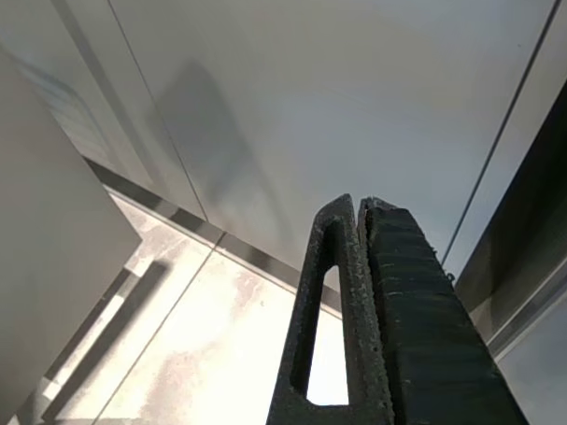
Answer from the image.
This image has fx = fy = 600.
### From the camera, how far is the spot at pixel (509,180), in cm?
41.5

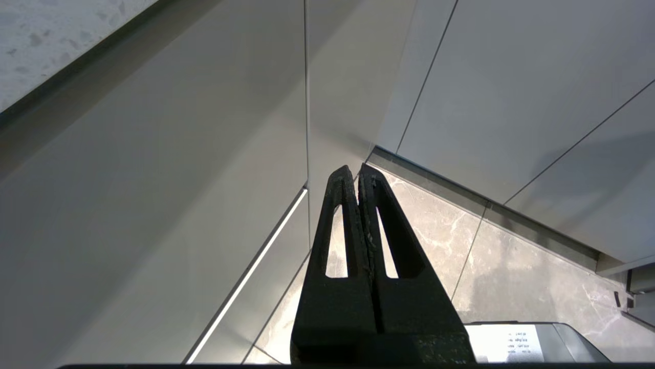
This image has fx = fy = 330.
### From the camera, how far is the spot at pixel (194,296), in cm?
35.0

